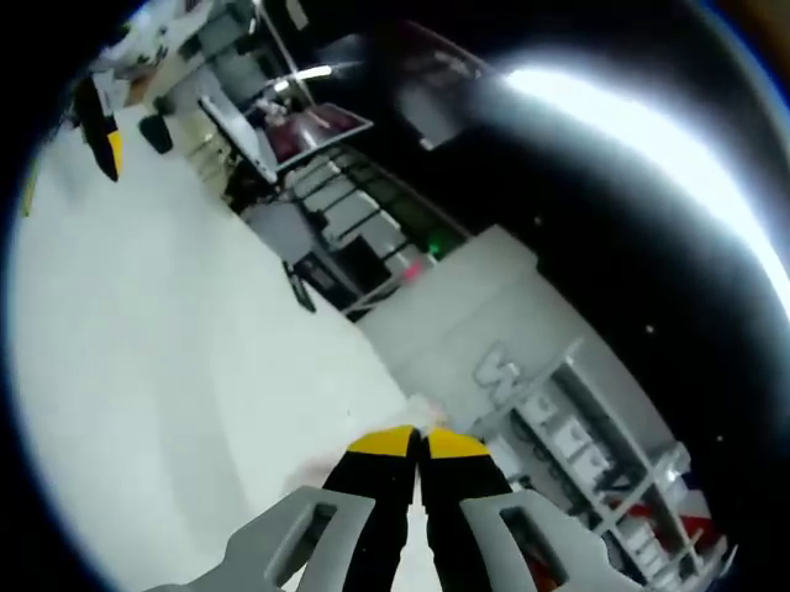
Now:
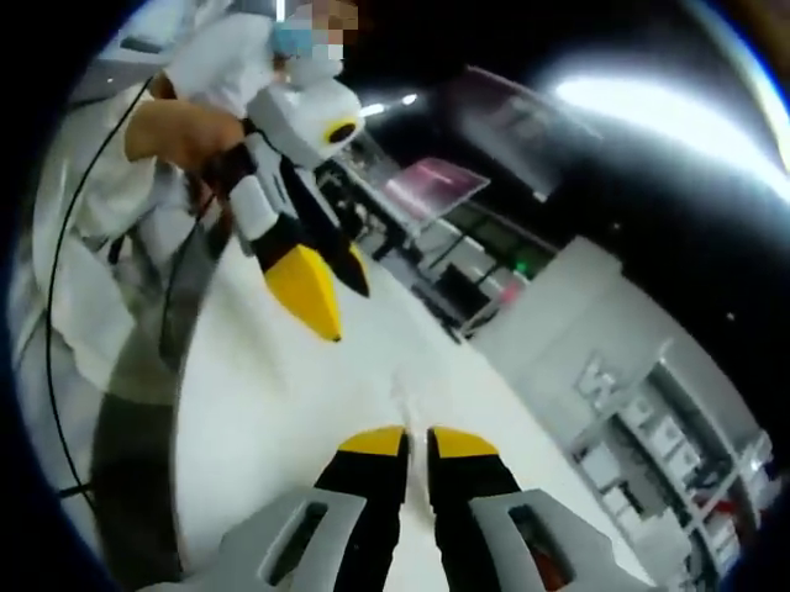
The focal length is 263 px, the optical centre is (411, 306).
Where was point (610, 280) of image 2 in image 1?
[522, 273]
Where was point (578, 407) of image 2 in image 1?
[475, 397]
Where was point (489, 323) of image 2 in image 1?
[386, 300]
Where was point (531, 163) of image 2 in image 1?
[429, 109]
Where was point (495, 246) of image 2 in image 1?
[408, 223]
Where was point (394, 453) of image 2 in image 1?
on the gripper
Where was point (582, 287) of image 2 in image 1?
[490, 276]
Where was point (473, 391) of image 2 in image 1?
[282, 372]
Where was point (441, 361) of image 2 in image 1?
[235, 326]
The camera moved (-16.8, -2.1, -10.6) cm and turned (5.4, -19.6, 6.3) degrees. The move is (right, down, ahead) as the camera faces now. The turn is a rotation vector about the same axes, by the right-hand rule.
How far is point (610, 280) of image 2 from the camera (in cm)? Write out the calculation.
Match in image 1: (522, 273)
Lens distortion: too large to triangulate
Depth by eye ≈ 242.6 cm
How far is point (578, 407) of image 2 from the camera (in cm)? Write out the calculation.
Match in image 1: (475, 397)
Lens distortion: too large to triangulate
Depth by eye ≈ 213.8 cm
